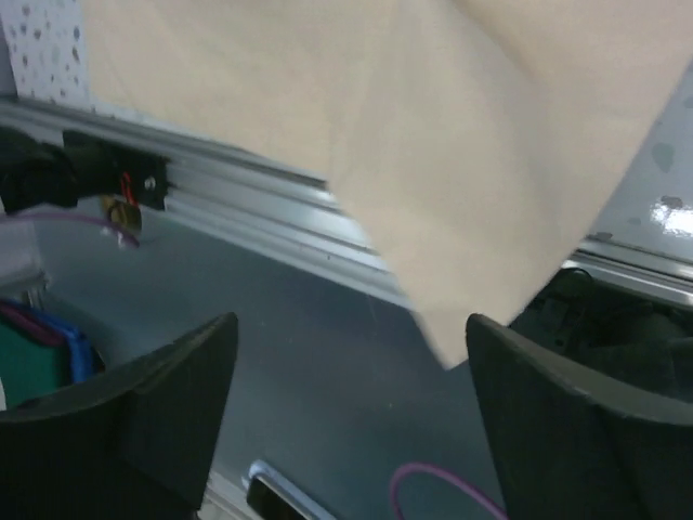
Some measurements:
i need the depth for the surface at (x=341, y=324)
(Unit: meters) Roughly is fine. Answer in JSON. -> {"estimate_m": 0.45}
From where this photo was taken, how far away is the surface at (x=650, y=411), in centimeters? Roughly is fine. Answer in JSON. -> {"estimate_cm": 6}
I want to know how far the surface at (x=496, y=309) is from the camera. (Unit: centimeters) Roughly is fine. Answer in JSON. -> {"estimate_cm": 35}
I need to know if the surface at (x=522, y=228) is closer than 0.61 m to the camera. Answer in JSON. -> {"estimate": true}
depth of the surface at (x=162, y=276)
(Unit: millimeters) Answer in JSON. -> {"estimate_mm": 583}
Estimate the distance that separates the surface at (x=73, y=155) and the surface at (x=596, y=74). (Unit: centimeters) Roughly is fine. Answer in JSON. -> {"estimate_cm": 53}
